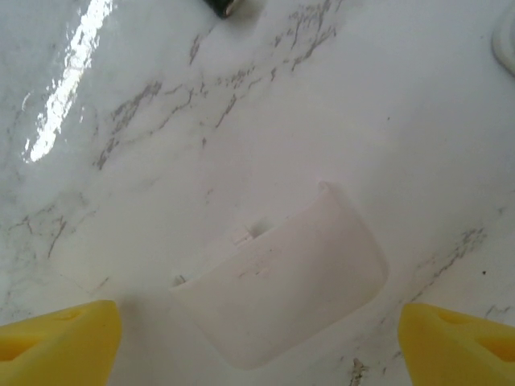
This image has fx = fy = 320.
Query: How far left or right should I steer the arm to line up with the white battery cover located at [282, 285], in metres? Positive means right.
Result: 0.007
Query: By how much should the gripper move forward to bring its tips level with the white battery cover located at [282, 285], in metres?
Result: 0.008
Query: What's the vertical misalignment between the gripper heading and the white battery cover located at [282, 285], seen in the wrist cam, in metres? Use signs: + is down.
Result: -0.005
